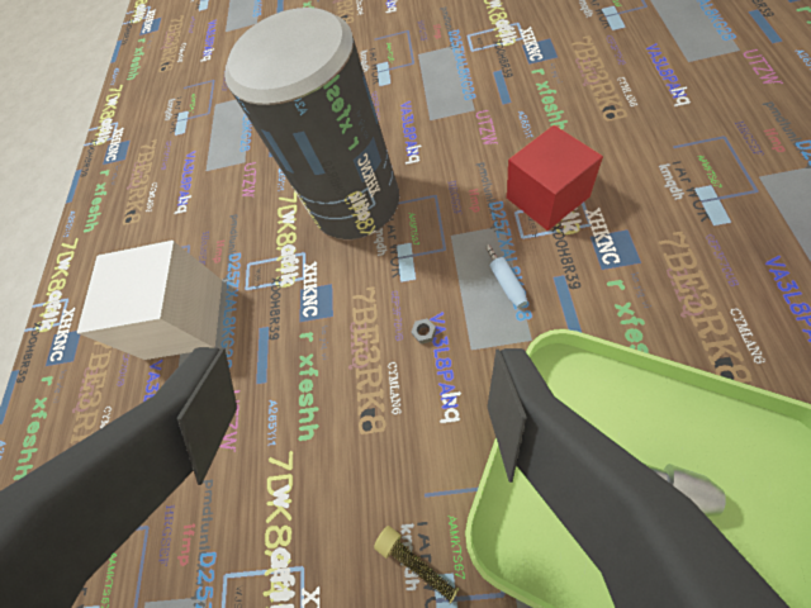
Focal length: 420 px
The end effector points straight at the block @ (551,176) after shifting 102 mm right and 32 mm up.
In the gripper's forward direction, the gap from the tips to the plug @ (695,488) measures 15 mm.
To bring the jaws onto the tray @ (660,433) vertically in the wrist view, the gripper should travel 74 mm down.
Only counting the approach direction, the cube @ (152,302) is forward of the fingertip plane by 113 mm.
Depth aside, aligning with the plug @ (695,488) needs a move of 139 mm right and 75 mm down.
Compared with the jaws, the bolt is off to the right.
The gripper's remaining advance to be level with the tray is 46 mm.
